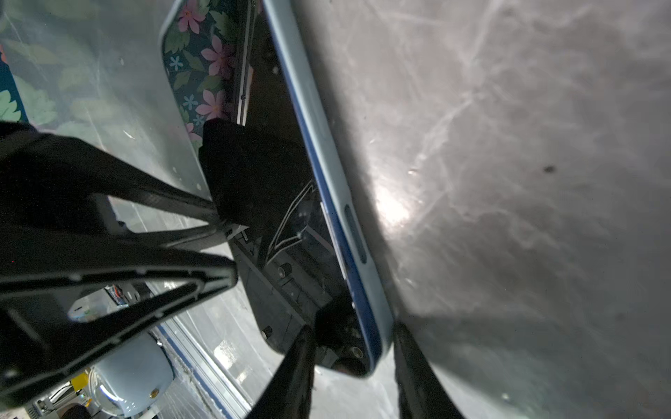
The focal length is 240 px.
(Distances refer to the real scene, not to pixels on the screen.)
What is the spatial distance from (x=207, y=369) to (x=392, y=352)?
0.827 feet

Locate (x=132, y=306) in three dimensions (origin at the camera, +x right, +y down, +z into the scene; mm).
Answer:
(-95, 43, 102)

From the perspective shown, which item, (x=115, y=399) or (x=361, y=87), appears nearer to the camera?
(x=361, y=87)

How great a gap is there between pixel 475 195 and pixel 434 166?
0.53 inches

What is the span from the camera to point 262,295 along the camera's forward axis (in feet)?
0.427

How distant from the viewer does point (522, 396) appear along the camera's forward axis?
7.6 centimetres

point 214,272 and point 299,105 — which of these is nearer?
point 299,105

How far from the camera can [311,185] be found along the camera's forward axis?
0.295 feet

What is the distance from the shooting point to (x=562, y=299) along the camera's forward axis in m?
0.062

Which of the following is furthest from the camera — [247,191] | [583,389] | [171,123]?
[171,123]

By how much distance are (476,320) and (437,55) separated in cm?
7.6

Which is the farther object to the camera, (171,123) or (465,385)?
(171,123)

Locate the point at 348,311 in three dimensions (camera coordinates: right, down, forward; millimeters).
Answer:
(-1, 43, 99)

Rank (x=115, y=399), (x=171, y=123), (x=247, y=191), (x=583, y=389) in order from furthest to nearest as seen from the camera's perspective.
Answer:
1. (x=115, y=399)
2. (x=171, y=123)
3. (x=247, y=191)
4. (x=583, y=389)

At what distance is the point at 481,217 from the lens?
6.7cm

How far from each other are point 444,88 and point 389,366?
4.15 inches

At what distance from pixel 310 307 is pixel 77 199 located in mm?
114

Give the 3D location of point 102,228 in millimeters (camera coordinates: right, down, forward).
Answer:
(-112, 11, 106)

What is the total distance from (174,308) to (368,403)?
0.105 metres

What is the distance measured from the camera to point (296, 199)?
3.77 inches

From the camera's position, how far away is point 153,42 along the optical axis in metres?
0.125

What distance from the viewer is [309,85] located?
0.078 m

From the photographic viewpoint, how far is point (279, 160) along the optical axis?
0.095m
